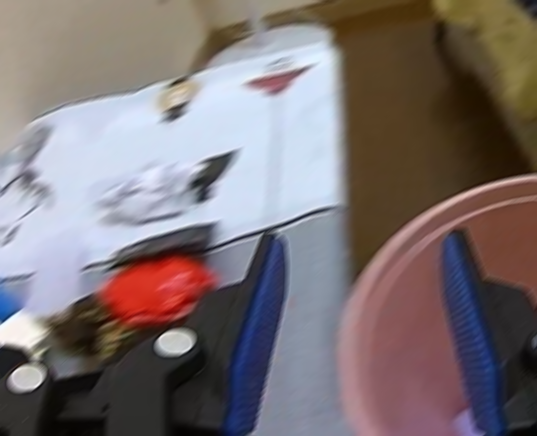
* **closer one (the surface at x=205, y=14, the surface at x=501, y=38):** the surface at x=501, y=38
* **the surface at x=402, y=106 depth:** 112.4 cm
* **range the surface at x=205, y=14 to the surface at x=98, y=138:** 114.5 cm
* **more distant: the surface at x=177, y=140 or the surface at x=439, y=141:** the surface at x=439, y=141
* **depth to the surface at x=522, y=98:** 53.7 cm
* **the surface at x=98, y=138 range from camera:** 61.3 cm
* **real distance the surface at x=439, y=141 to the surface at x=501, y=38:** 41.9 cm
